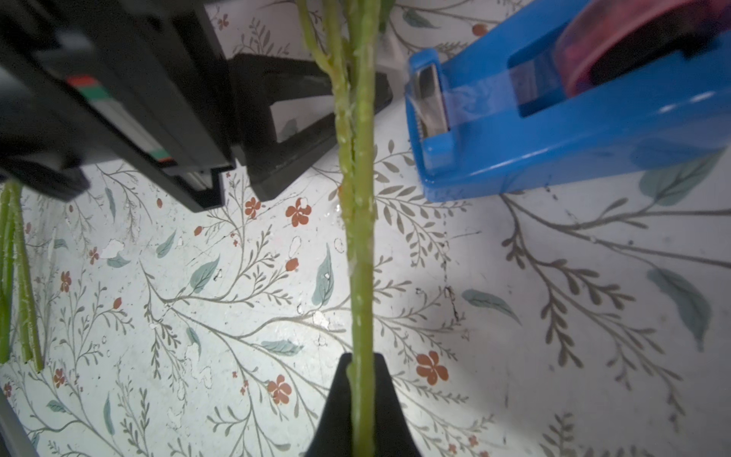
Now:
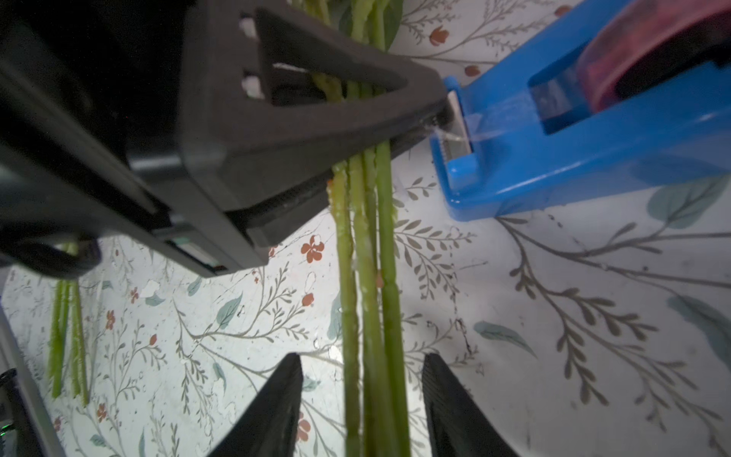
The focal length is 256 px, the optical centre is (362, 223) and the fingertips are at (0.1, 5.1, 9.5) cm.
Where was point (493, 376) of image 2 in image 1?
[478, 341]
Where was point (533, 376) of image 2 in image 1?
[516, 341]
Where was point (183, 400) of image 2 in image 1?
[153, 364]
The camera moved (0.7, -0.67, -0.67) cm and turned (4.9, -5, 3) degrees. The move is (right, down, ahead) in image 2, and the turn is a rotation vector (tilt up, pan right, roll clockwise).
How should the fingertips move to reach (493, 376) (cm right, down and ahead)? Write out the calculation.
Same point in image 1: (478, 341)
Lens distortion: small
Without the rotation = (478, 341) rotated by (-4.9, 5, -3) degrees = (520, 368)
Shift in x = 520 − 493 = 27 px
Pixels from centre = 520 − 362 = 158 px
Depth = (focal length × move right − pixels from centre × move ahead) ÷ shift = (256 × 0.7 − 158 × (-0.67)) ÷ 27 = (179.2 − (-105.86)) ÷ 27 = 285.06 ÷ 27 = 10.6 cm
Right of the camera ≈ 5.5 cm
Down from the camera ≈ 5.9 cm
Offset = (right, down, depth) − fingertips = (5.5, 5.9, 10.6) − (0.1, 5.1, 9.5) = (5.4, 0.8, 1.1) cm
If I closed now, would that point be between the fingertips? no
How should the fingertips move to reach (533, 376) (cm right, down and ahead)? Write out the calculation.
Same point in image 1: (516, 341)
Lens distortion: small
Without the rotation = (516, 341) rotated by (-4.9, 5, -3) degrees = (564, 367)
Shift in x = 564 − 533 = 31 px
Pixels from centre = 564 − 362 = 202 px
Depth = (focal length × move right − pixels from centre × move ahead) ÷ shift = (256 × 0.7 − 202 × (-0.67)) ÷ 31 = (179.2 − (-135.34)) ÷ 31 = 314.54 ÷ 31 = 10.1 cm
Right of the camera ≈ 6.8 cm
Down from the camera ≈ 5.6 cm
Offset = (right, down, depth) − fingertips = (6.8, 5.6, 10.1) − (0.1, 5.1, 9.5) = (6.7, 0.5, 0.6) cm
If I closed now, would that point be between the fingertips? no
